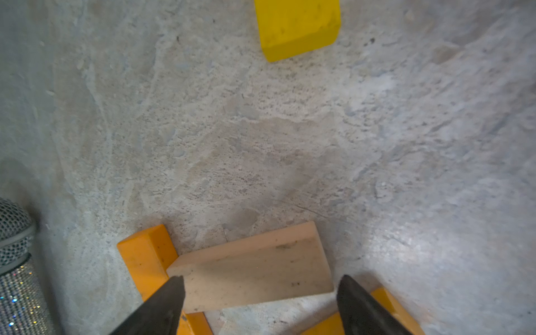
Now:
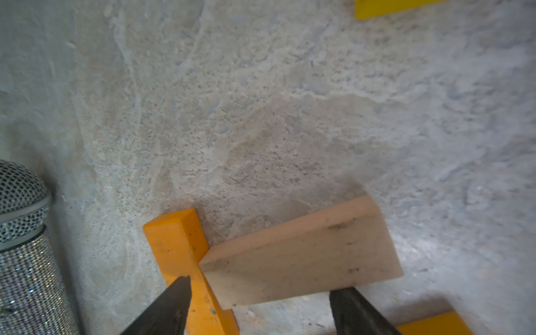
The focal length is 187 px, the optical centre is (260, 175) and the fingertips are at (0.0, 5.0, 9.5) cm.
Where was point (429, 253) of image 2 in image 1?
[358, 243]
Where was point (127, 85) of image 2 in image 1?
[99, 122]
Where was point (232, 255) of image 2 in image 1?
[196, 264]
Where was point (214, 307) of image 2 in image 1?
[184, 314]
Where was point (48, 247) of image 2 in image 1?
[32, 274]
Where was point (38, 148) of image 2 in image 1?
[23, 182]
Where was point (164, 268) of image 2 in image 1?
[137, 282]
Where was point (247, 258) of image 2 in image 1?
[209, 268]
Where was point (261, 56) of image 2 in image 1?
[204, 93]
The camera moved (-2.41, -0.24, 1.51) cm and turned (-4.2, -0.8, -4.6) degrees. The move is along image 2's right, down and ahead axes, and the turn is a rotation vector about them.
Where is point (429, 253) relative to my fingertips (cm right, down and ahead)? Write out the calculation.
In image 1: (358, 243)
Lens distortion: small
With the camera's turn undone = (358, 243) rotated by (4.2, 0.8, 4.6) degrees = (354, 236)
Disparity in x = 354 - 429 = -75 px
Pixels from centre = 354 - 260 = 94 px
Depth = (focal length * move right - pixels from centre * move ahead) / disparity = (187 * (-2.41) - 94 * 1.51) / (-75) = (-450.67 - 141.94) / (-75) = -592.61 / (-75) = 7.9 cm
Right of the camera ~ 7.2 cm
Down from the camera ~ 3.1 cm
From the fingertips = (right, down, depth) - fingertips = (7.2, 3.1, 7.9) - (0.0, 5.0, 9.5) = (7.2, -1.9, -1.6) cm
Between the fingers? no
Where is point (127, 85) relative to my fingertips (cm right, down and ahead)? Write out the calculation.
In image 1: (99, 122)
Lens distortion: small
With the camera's turn undone = (99, 122) rotated by (4.2, 0.8, 4.6) degrees = (105, 95)
Disparity in x = 105 - 127 = -22 px
Pixels from centre = 105 - 260 = -155 px
Depth = (focal length * move right - pixels from centre * move ahead) / disparity = (187 * (-2.41) - (-155) * 1.51) / (-22) = (-450.67 - (-234.05)) / (-22) = -216.62 / (-22) = 9.8 cm
Right of the camera ~ -7.0 cm
Down from the camera ~ -4.5 cm
From the fingertips = (right, down, depth) - fingertips = (-7.0, -4.5, 9.8) - (0.0, 5.0, 9.5) = (-7.0, -9.5, 0.3) cm
Between the fingers? no
